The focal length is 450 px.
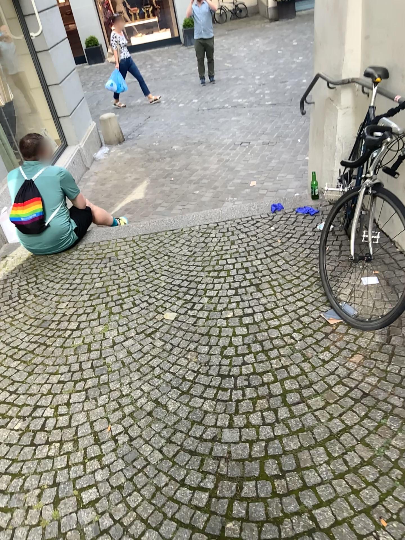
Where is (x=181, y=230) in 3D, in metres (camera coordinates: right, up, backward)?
(-0.16, 0.27, -3.53)

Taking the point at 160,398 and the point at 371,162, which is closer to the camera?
the point at 371,162

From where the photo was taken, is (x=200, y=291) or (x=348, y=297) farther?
(x=200, y=291)

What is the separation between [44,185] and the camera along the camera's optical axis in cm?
333

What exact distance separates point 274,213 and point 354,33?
130cm

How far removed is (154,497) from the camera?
5.29ft

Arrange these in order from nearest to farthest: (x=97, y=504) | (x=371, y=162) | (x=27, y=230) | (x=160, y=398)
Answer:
(x=97, y=504)
(x=371, y=162)
(x=160, y=398)
(x=27, y=230)

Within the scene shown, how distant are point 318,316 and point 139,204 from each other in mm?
3025

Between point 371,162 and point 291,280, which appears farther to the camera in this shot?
point 291,280

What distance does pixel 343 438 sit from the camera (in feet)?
5.52

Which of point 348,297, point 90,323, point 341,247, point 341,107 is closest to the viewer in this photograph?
point 348,297

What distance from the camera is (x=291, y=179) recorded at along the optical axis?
13.6 ft

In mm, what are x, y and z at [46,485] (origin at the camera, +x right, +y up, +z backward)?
(-593, -846, -1726)

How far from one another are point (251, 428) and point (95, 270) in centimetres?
178

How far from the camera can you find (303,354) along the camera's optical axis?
2.10m

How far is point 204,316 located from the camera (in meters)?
2.49

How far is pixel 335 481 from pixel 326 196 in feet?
7.41

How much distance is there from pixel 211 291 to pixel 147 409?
3.00ft

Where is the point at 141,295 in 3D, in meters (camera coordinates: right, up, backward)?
(-0.37, -0.19, -2.79)

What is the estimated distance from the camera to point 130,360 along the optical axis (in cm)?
227

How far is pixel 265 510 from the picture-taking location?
4.95ft

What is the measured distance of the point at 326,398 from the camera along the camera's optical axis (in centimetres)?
185

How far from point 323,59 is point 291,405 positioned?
2.68 metres
